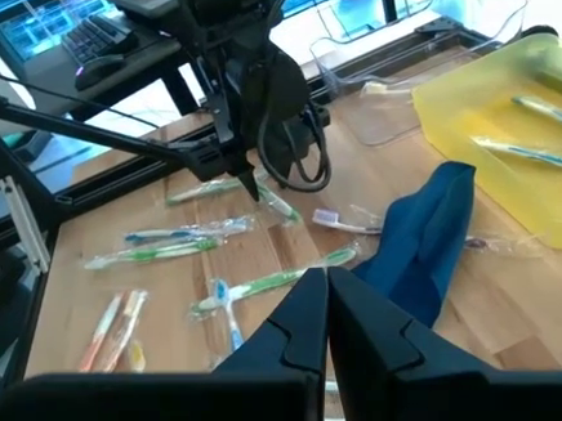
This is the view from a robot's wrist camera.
Determine whether the spot at pixel (496, 180) or the spot at pixel (141, 215) is closer to the camera. Tell me briefly.
Answer: The spot at pixel (496, 180), I think.
Determine whether the spot at pixel (54, 8) or the spot at pixel (535, 233) is closer to the camera. Tell me briefly.
Answer: The spot at pixel (535, 233), I think.
Determine whether the spot at pixel (456, 169) or the spot at pixel (7, 189) is closer to the camera. Tell me briefly.
Answer: The spot at pixel (456, 169), I think.
Depth to the spot at pixel (141, 195), please. Tell me briefly.
Answer: Close to 0.666m.
Estimate the distance that separates the spot at pixel (141, 195) and the spot at pixel (141, 215). Tell me briefly.
Answer: 0.055m or so.
